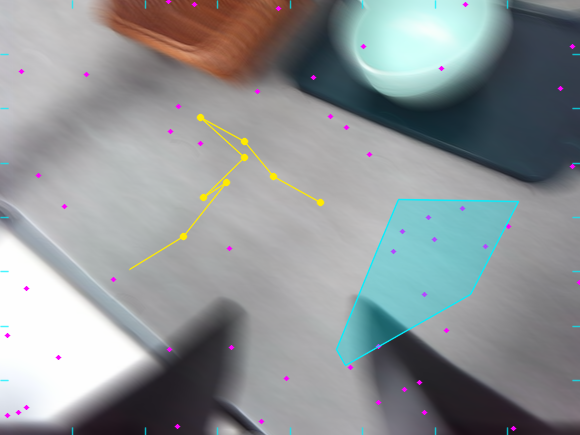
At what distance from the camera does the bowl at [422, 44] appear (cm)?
37.3cm

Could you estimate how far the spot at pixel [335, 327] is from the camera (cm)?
29.8cm

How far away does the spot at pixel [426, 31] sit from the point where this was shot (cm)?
37.2cm

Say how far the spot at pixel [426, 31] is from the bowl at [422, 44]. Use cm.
1.2cm

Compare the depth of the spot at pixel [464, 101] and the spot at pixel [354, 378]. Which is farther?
the spot at pixel [464, 101]

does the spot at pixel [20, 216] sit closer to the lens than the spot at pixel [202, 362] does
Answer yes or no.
no

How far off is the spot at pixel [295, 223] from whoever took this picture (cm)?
34.0cm

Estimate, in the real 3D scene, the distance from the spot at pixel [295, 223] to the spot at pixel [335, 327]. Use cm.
9.1cm

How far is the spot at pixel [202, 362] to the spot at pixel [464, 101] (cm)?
33.1cm

